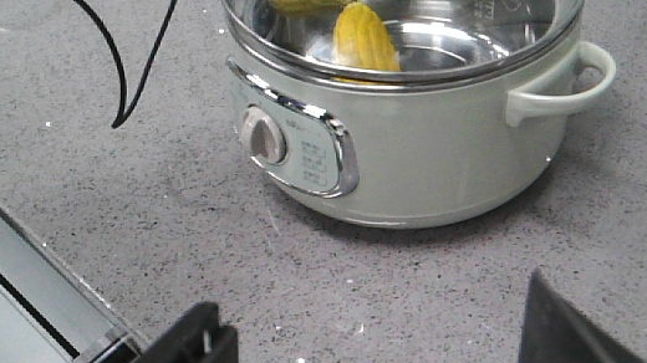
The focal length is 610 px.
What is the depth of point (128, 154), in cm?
51.4
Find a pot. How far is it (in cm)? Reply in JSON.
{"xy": [432, 142], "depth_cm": 35.6}
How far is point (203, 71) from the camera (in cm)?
59.7
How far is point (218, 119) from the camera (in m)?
0.541
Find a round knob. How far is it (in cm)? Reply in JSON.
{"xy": [263, 142], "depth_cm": 38.5}
